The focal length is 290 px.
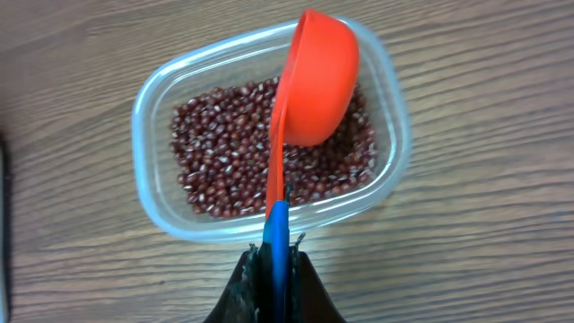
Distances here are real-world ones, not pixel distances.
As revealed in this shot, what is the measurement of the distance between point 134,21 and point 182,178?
0.20 meters

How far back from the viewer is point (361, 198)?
152 millimetres

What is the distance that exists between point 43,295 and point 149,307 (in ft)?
0.33

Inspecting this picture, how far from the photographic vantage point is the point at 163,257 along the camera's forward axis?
0.780ft

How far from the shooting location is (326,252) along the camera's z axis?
217 millimetres

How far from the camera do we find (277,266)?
3.06 inches

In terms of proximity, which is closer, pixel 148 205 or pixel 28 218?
pixel 148 205

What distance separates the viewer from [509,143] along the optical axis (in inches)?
8.23

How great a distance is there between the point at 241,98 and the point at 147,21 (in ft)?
0.53

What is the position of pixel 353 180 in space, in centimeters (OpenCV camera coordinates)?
(4.4, 1.3, 18.4)

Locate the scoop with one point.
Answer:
[319, 81]

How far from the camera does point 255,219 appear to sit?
0.16m

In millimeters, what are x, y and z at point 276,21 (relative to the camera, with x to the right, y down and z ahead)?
(-7, -124, 260)

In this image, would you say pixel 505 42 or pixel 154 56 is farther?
pixel 154 56

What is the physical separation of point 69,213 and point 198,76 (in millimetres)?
185

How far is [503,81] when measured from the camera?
21.8cm

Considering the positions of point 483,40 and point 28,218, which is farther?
point 28,218

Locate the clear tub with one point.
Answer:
(147, 99)

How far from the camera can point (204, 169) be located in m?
0.20
